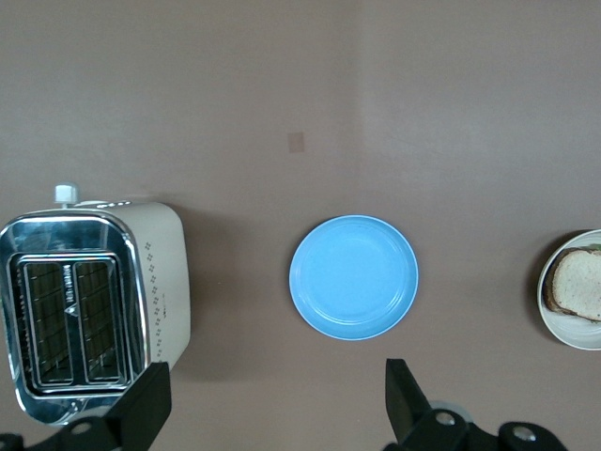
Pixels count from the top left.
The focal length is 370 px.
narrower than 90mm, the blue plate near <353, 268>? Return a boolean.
False

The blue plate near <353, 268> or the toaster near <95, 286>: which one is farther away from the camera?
blue plate

